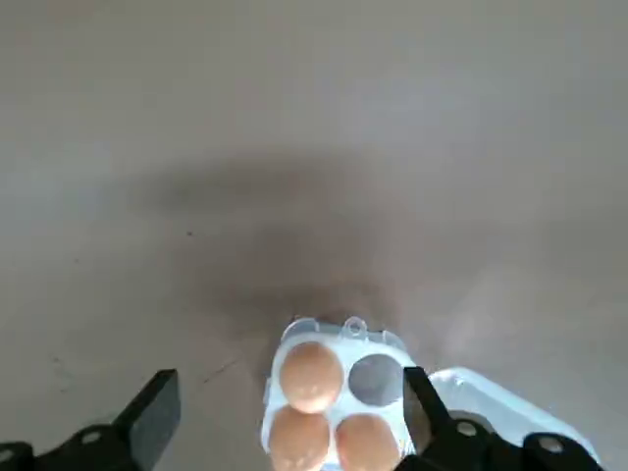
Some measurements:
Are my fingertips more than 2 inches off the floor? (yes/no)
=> yes
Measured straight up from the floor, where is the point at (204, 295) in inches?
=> 0 inches
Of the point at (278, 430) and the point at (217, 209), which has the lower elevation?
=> the point at (217, 209)
